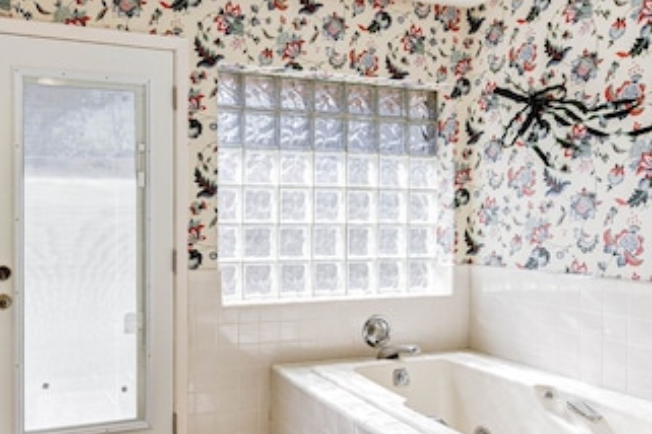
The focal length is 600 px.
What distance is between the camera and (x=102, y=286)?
253 centimetres

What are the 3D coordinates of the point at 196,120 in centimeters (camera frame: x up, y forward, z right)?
(44, 272, -61)

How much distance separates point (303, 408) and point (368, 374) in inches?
16.7

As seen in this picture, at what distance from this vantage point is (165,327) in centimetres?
265

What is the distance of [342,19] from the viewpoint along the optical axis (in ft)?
10.0

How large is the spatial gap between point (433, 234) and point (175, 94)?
1632mm

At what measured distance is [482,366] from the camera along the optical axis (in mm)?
3010

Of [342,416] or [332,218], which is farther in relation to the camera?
[332,218]

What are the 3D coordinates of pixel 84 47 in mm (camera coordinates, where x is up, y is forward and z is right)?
(733, 2480, -1048)

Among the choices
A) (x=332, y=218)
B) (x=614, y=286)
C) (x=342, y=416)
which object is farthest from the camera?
(x=332, y=218)

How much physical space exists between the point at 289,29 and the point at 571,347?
77.0 inches

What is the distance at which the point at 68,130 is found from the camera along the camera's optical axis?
2457 millimetres

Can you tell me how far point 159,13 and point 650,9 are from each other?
6.53 ft

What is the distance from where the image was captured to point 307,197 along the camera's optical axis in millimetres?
3120

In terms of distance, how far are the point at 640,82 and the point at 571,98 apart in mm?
312

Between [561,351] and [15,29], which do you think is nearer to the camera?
[15,29]

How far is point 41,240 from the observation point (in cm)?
241

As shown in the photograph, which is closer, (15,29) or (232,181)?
(15,29)

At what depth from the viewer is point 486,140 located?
334cm

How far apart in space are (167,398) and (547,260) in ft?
6.21

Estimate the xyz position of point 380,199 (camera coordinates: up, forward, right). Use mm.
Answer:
(90, 3327, 275)

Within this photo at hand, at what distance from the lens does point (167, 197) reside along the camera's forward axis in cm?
265

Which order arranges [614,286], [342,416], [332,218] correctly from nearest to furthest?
[342,416] < [614,286] < [332,218]
